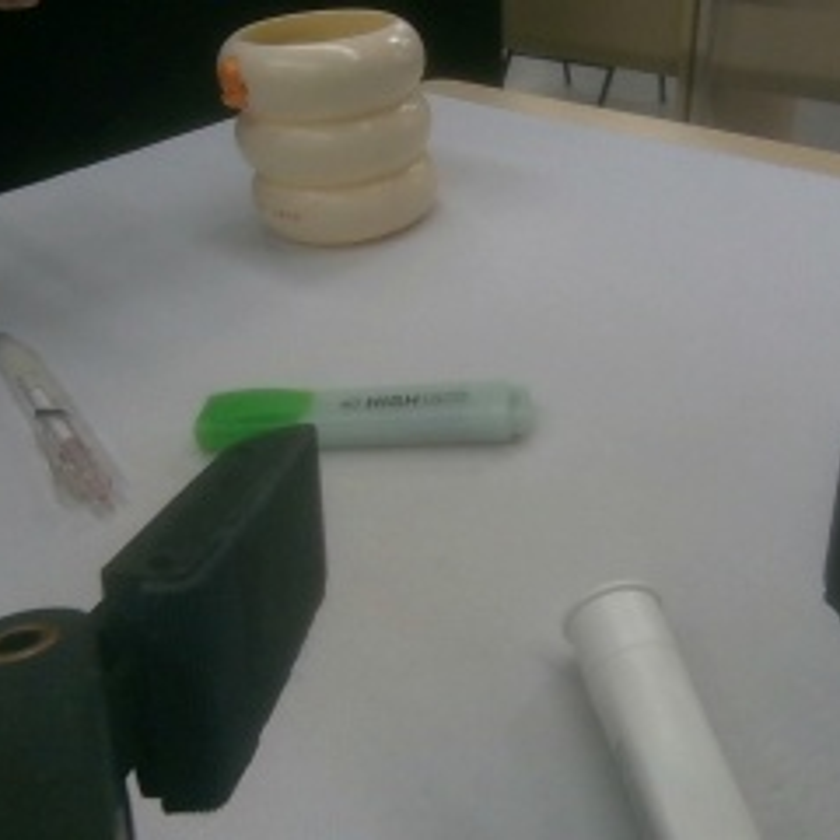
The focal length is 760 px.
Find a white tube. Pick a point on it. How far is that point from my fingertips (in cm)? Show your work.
Where the fingertips would meet: pixel (566, 464), depth ≈ 11.2 cm
White tube: pixel (659, 726), depth ≈ 16.3 cm
Forward = object depth − fingertip depth = 16.3 − 11.2 = 5.1 cm
Right of the fingertips ≈ 2.4 cm
Down from the fingertips ≈ 5.9 cm
Straight-line distance = √(forward² + right² + down²) = √(5.1² + 2.4² + 5.9²) = 8.2 cm
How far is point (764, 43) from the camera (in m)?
1.681
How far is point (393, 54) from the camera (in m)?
0.367
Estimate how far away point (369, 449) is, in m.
0.276
